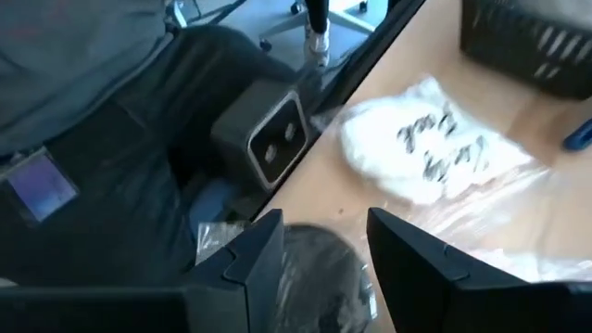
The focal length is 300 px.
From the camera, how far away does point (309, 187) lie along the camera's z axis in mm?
181

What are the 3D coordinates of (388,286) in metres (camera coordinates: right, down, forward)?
(0.027, 0.035, 0.086)

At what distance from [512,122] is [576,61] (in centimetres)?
4.8

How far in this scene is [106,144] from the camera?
0.443m

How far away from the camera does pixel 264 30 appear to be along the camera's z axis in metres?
1.681

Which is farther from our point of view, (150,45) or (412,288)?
(150,45)

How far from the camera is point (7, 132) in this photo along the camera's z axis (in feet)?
1.242

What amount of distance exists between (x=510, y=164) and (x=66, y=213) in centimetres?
47.6

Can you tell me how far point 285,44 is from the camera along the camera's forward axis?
1.569m

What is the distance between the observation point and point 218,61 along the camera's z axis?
1.734 ft

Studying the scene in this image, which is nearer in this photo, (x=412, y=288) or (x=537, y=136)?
(x=412, y=288)

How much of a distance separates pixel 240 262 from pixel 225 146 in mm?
91

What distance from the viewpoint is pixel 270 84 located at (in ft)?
0.531

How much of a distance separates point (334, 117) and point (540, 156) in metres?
0.123

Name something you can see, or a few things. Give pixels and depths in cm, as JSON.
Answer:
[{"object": "dark round packet", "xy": [318, 277], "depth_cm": 14.9}]

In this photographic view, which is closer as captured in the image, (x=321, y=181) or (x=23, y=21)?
(x=321, y=181)

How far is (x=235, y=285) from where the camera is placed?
57mm

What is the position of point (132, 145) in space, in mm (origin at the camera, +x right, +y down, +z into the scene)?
(-245, -32, 454)
